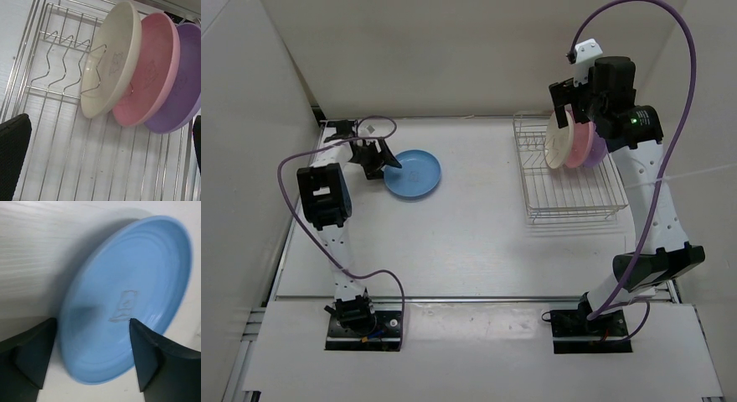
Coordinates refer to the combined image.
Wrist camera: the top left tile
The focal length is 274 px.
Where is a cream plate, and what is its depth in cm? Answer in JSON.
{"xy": [111, 61], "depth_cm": 47.2}
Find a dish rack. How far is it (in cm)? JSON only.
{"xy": [100, 183], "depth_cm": 51.3}
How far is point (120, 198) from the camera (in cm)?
51.8
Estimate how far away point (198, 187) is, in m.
0.582
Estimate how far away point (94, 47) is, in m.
0.526
